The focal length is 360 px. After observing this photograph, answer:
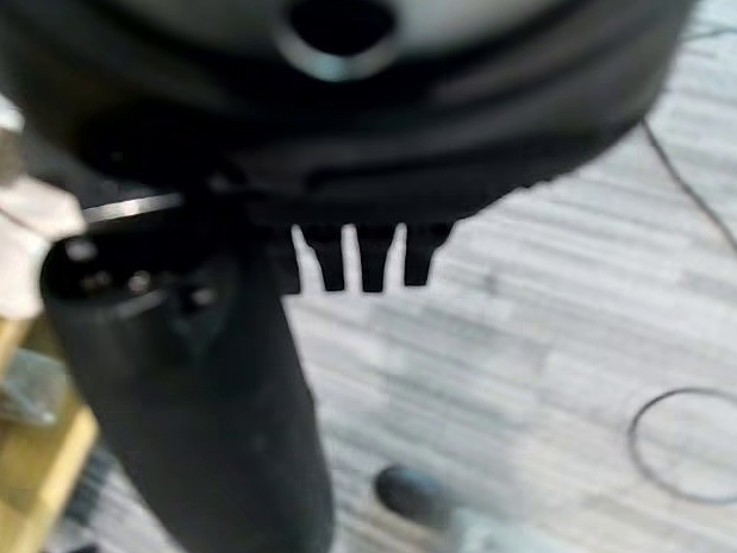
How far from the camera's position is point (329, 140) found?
55 mm

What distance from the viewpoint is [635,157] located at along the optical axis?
2.015 feet

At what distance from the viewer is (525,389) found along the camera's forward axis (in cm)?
53.2

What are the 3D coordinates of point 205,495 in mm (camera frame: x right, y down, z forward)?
(-33, 44, 71)

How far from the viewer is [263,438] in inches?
2.81

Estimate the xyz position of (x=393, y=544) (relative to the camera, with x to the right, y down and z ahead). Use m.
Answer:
(0.035, 0.374, 0.490)

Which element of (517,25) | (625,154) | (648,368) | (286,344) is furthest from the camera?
(625,154)

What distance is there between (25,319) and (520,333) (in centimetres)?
62.5

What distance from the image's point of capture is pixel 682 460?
47.5cm

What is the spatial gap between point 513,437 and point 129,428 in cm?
55.3

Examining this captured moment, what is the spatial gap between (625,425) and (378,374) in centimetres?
35.7

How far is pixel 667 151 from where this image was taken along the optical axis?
0.607 meters

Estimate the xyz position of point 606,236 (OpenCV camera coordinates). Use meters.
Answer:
(0.381, -0.064, 0.582)

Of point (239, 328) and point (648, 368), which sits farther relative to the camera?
point (648, 368)

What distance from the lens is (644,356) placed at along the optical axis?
52.1cm

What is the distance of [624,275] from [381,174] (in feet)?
2.077

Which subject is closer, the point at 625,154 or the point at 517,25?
the point at 517,25

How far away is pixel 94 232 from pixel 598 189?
2.322ft

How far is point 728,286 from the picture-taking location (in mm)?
531

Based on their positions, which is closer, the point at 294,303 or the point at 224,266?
the point at 224,266

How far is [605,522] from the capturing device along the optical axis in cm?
46.3

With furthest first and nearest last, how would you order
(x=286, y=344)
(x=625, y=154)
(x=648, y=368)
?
1. (x=625, y=154)
2. (x=648, y=368)
3. (x=286, y=344)

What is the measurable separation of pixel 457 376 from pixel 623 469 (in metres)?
0.246
